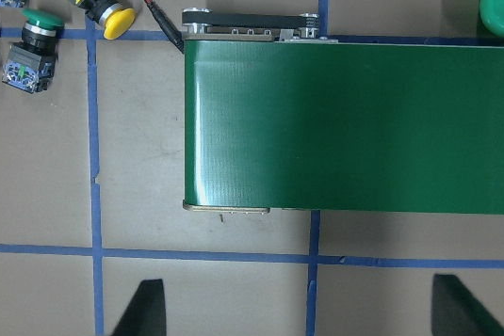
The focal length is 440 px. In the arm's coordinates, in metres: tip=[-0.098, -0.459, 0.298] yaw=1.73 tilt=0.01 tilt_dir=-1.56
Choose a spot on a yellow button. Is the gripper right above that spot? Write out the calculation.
Yellow button: pixel (98, 2)
Going straight down, the gripper lands at: (280, 165)
Offset right in the picture ≈ -0.169 m
Offset up in the picture ≈ 0.153 m
Picture right, in the arm's axes = (cos(yaw), sin(yaw)) = (cos(1.73), sin(1.73)) = (-0.159, 0.987)
Picture up, in the arm's axes = (-sin(yaw), cos(yaw)) = (-0.987, -0.159)
Move = offset right × picture right + offset up × picture up = -0.169 × (-0.159, 0.987) + 0.153 × (-0.987, -0.159) = (-0.124, -0.191) m
Target = tip + move = (-0.098, -0.459) + (-0.124, -0.191) = (-0.222, -0.650) m
Length of the move = √((-0.124)² + (-0.191)²) = 0.228 m
Lined up (within 0.02 m)? 0.228 ≥ 0.02, so no
